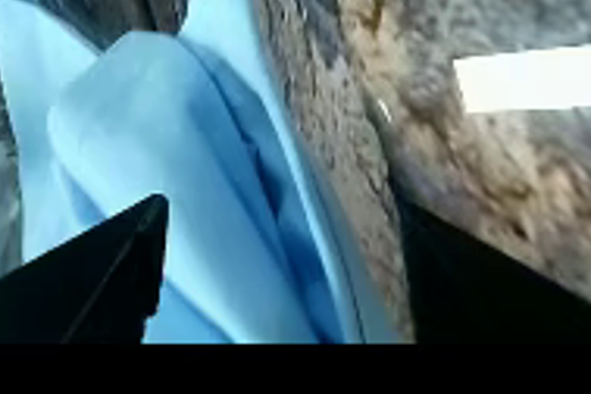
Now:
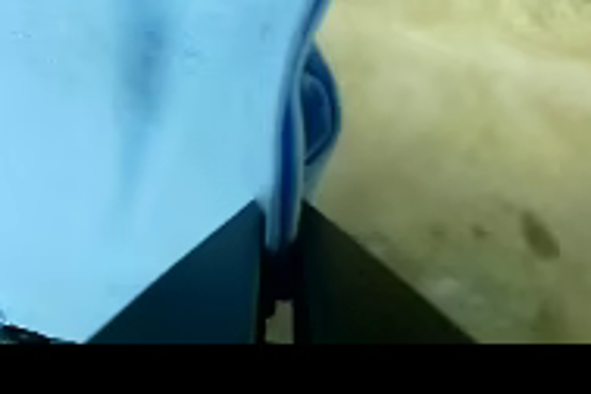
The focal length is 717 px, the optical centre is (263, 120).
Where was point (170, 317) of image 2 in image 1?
on the gripper
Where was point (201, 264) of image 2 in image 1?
on the gripper
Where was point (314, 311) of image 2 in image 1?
on the gripper
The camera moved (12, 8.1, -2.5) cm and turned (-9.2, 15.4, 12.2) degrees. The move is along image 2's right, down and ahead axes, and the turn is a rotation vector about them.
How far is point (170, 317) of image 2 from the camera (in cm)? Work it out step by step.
In image 1: it moves with the camera, so can't triangulate
Depth by eye ~ 10.3 cm
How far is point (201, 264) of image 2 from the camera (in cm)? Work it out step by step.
In image 1: it moves with the camera, so can't triangulate
Depth by eye ~ 12.2 cm
